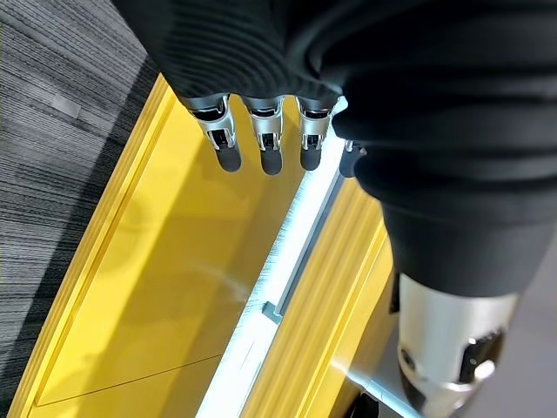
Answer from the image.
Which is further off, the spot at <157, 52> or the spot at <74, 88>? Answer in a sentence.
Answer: Depth comparison of the spot at <157, 52> and the spot at <74, 88>: the farther is the spot at <74, 88>.
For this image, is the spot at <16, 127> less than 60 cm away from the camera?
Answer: Yep.
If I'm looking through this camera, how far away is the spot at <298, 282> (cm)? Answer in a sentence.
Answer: In this image, the depth of the spot at <298, 282> is roughly 19.8 cm.
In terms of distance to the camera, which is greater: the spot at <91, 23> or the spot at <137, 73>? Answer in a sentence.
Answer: Looking at the spot at <91, 23> and the spot at <137, 73>, the one further back is the spot at <137, 73>.
